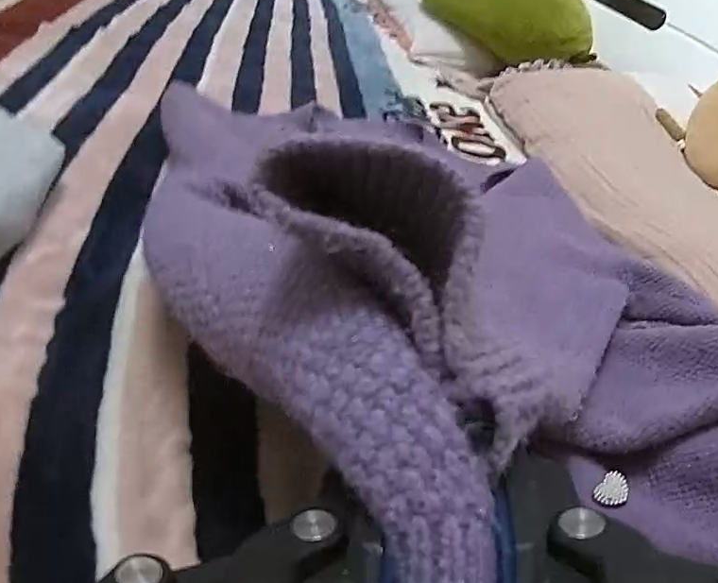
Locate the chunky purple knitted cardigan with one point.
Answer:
[526,306]

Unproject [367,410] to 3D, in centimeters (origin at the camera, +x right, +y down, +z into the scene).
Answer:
(0.1, 1.9, 8.9)

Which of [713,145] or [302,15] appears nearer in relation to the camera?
[713,145]

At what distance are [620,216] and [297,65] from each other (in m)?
0.45

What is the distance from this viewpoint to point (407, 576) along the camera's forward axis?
75mm

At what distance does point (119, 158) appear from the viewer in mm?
401

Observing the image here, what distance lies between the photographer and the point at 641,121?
0.73m

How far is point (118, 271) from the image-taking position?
30.9 cm

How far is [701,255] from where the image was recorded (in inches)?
18.43

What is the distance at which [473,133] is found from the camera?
72.2 centimetres

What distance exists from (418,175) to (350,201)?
0.047 ft

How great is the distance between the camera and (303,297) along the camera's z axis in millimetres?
109

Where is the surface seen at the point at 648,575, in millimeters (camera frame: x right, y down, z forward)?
(37, 39, 64)

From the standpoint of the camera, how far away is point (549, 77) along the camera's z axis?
0.81 metres

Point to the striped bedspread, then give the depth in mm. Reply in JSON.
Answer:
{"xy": [92, 155], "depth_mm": 389}

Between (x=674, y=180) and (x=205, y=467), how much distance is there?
65.3 cm

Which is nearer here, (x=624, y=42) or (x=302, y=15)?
(x=302, y=15)

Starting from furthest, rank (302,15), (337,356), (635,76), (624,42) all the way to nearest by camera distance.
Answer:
(624,42), (302,15), (635,76), (337,356)

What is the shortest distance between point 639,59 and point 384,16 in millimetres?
549
